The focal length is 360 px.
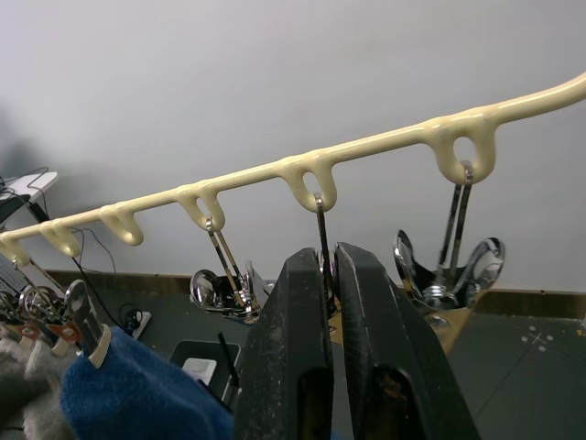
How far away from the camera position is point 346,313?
3.06 inches

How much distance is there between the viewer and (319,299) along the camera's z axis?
7.4 centimetres

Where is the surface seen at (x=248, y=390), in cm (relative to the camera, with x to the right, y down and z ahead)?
(-0.8, 3.0, 6.1)

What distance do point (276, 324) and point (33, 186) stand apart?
1.143 metres

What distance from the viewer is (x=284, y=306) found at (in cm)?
7.3

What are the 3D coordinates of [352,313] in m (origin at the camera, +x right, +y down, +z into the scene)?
(0.012, 0.020, 0.074)

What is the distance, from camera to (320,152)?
118 millimetres

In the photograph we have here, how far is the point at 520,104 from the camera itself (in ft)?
0.329

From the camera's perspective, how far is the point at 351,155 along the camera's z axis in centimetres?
11.9

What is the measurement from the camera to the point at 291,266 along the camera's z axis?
0.287 feet

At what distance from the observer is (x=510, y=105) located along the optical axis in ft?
0.332

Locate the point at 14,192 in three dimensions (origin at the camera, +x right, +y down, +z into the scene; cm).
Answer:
(-75.8, -6.9, 95.7)

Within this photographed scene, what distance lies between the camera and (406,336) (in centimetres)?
6.6

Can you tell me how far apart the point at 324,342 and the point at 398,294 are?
0.021 m
